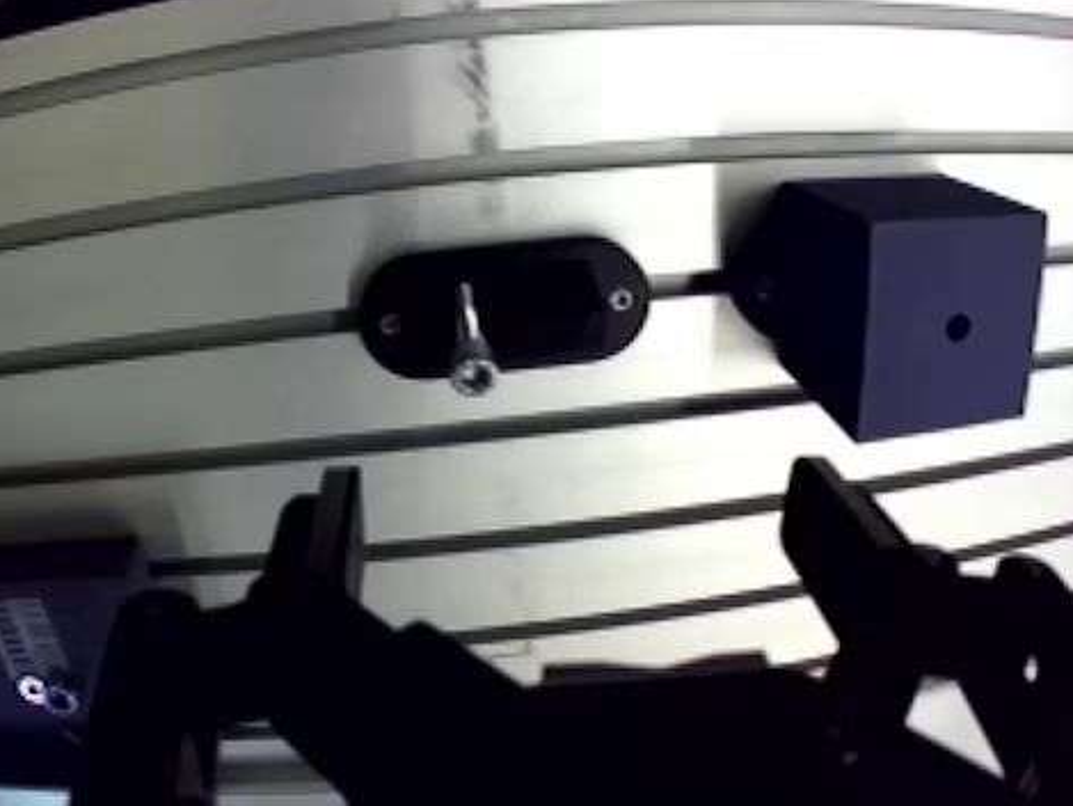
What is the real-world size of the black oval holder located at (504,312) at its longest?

4 inches

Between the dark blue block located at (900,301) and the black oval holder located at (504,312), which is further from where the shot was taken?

the black oval holder

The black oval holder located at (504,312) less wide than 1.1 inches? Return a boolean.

false

